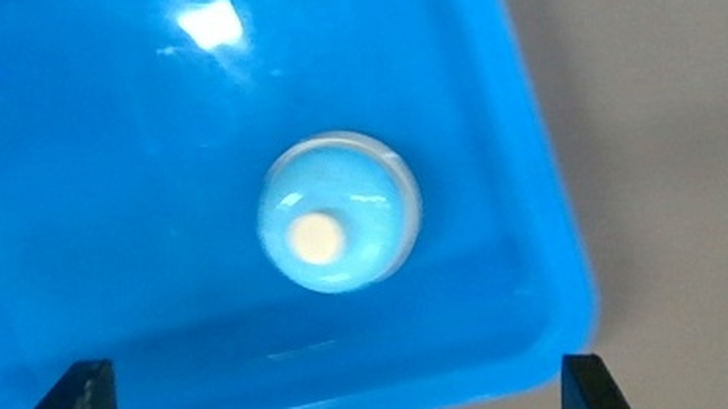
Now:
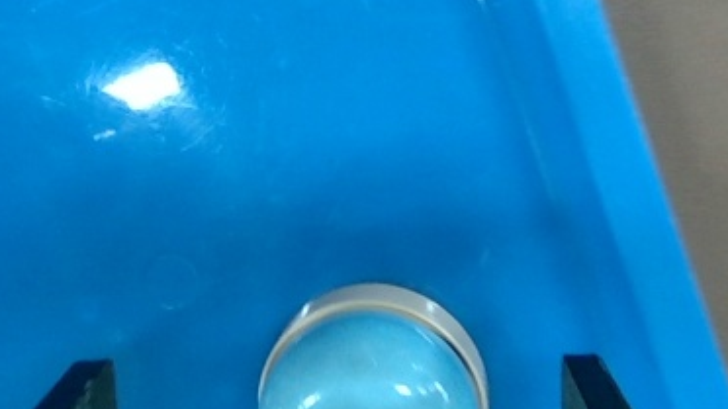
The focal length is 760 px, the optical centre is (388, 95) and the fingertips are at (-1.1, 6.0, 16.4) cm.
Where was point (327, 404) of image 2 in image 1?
[300, 197]
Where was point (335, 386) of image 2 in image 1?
[306, 188]
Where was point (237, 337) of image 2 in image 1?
[252, 164]
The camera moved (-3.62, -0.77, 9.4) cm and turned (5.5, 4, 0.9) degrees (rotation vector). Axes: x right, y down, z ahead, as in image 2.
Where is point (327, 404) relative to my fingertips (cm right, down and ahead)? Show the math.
In image 1: (300, 197)
Lens distortion: small
Without the rotation = (300, 197) rotated by (-5.5, -4, -0.9) degrees = (246, 276)
Shift in y = 276 - 404 = -128 px
Pixels from centre = 276 - 95 = 181 px
Depth = (focal length * move down - pixels from centre * move ahead) / shift = (760 * (-0.77) - 181 * 9.4) / (-128) = (-585.2 - 1701.4) / (-128) = -2286.6 / (-128) = 17.9 cm
Right of the camera = (x - centre x) * depth / focal length = (327 - 388) * 17.9 / 760 = -1.4 cm
Down from the camera = (y - centre y) * depth / focal length = (404 - 95) * 17.9 / 760 = 7.3 cm
From the fingertips = (right, down, depth) - fingertips = (-1.4, 7.3, 17.9) - (-1.1, 6.0, 16.4) = (-0.3, 1.3, 1.5) cm
If I closed now, would that point be between the fingertips? maybe
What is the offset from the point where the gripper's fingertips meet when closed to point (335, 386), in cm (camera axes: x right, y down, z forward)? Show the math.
In image 1: (306, 188)
Lens distortion: small
Without the rotation = (306, 188) rotated by (-5.5, -4, -0.9) degrees = (252, 266)
Shift in y = 266 - 386 = -120 px
Pixels from centre = 266 - 95 = 171 px
Depth = (focal length * move down - pixels from centre * move ahead) / shift = (760 * (-0.77) - 171 * 9.4) / (-120) = (-585.2 - 1607.4) / (-120) = -2192.6 / (-120) = 18.3 cm
Right of the camera = (x - centre x) * depth / focal length = (335 - 388) * 18.3 / 760 = -1.3 cm
Down from the camera = (y - centre y) * depth / focal length = (386 - 95) * 18.3 / 760 = 7.0 cm
From the fingertips = (right, down, depth) - fingertips = (-1.3, 7.0, 18.3) - (-1.1, 6.0, 16.4) = (-0.2, 1.0, 1.9) cm
If I closed now, would that point be between the fingertips? no
